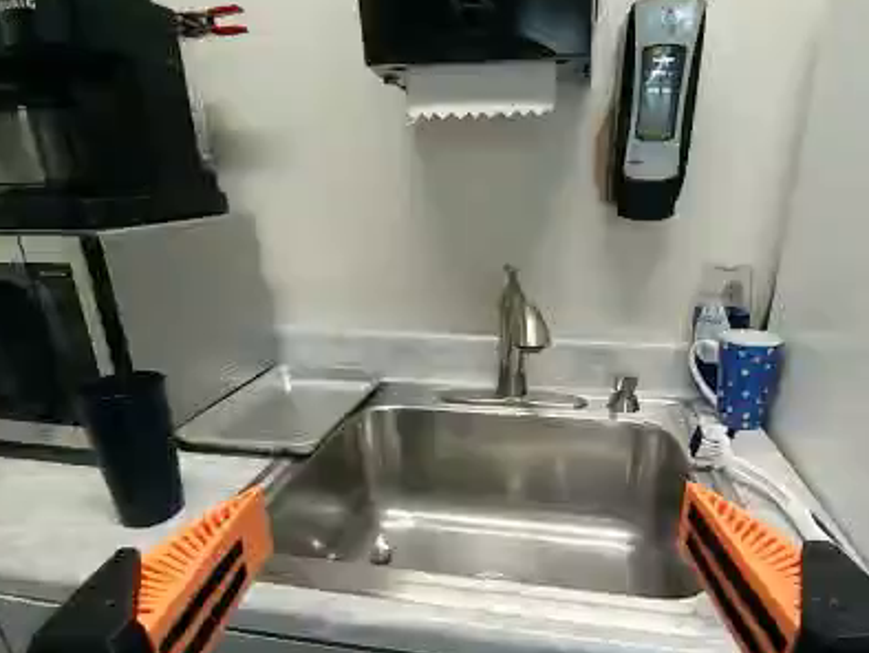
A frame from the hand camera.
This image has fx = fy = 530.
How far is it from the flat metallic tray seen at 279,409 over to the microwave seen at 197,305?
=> 8.5 inches
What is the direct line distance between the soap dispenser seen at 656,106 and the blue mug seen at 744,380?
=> 16.6 inches
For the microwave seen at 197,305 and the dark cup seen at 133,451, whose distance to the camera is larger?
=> the microwave
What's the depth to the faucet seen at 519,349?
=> 33.9 inches
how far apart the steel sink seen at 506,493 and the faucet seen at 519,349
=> 10.3 inches
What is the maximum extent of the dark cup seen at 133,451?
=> 7.1 inches
